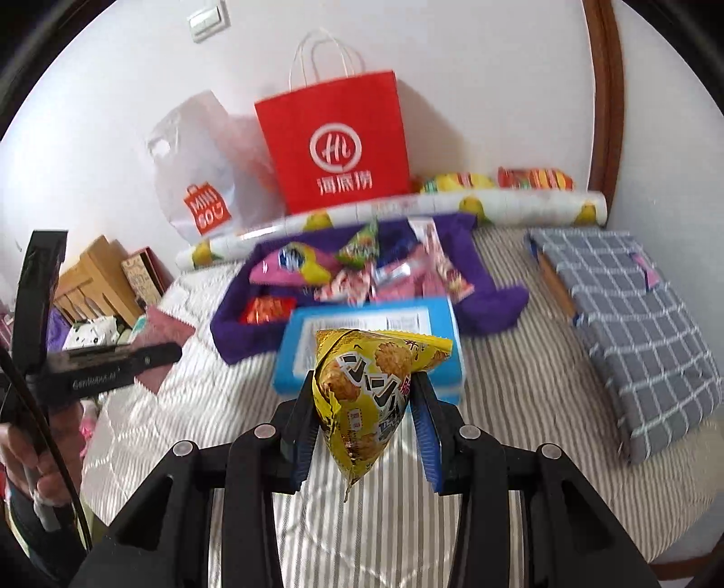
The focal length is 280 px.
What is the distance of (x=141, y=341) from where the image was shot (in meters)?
0.174

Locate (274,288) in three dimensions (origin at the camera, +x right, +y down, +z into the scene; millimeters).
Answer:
(-136, -29, 391)

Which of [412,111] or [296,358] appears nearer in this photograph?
[296,358]

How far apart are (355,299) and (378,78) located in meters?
0.332

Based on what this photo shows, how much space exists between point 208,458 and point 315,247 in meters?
0.403

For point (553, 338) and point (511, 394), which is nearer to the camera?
point (511, 394)

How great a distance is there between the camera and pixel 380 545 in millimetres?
155

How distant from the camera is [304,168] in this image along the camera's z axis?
0.421 m

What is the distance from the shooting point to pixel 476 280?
30.7 cm

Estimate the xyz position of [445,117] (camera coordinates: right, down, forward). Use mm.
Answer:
(151, -371, 434)

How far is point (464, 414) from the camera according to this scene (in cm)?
22.5

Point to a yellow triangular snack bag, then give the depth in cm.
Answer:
(376,362), 10.2 cm

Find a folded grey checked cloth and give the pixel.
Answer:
(634, 326)

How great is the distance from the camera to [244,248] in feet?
1.508

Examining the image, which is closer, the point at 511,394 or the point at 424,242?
the point at 511,394

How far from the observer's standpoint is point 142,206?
22.22 inches

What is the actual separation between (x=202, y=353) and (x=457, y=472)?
372mm

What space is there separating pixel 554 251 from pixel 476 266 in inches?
4.66

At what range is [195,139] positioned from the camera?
0.333 metres
